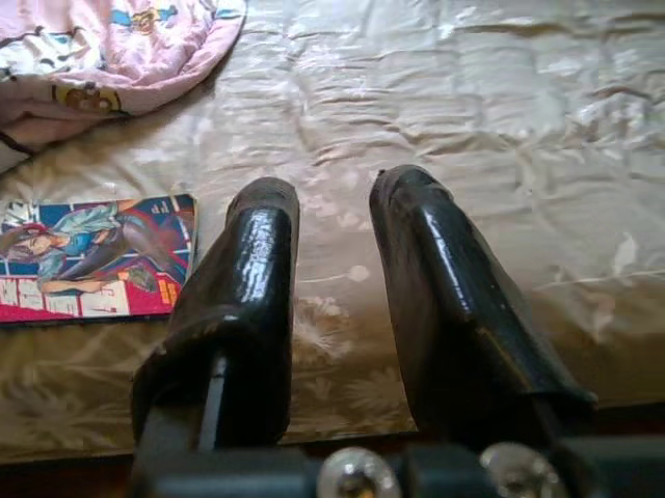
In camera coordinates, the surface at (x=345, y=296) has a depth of 43 centimeters.
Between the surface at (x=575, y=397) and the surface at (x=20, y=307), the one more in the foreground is the surface at (x=575, y=397).
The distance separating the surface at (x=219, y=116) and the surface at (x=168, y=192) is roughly 16 centimeters.
